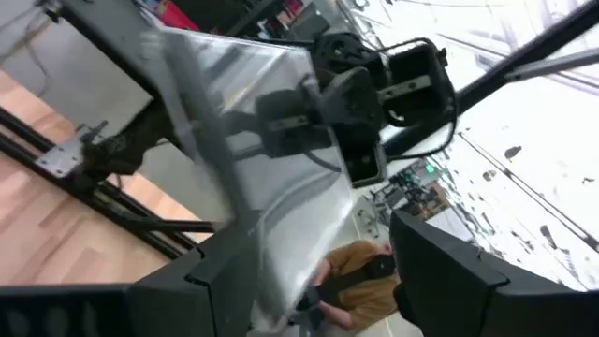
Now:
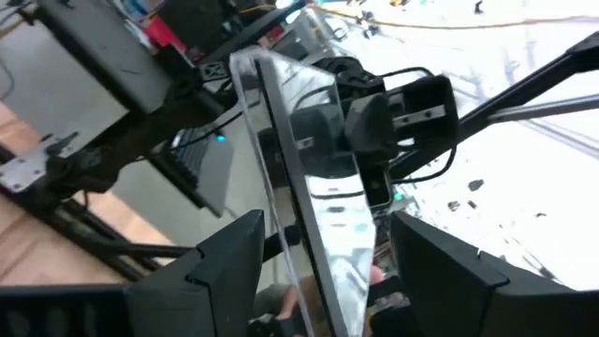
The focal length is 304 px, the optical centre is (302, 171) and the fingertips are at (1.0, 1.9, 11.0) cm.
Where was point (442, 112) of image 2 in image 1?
[427, 82]
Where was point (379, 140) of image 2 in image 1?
[364, 114]
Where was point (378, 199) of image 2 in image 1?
[366, 174]
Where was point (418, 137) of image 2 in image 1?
[408, 108]
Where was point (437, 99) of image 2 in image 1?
[422, 70]
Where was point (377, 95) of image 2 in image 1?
[359, 70]
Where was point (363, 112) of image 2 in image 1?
[340, 87]
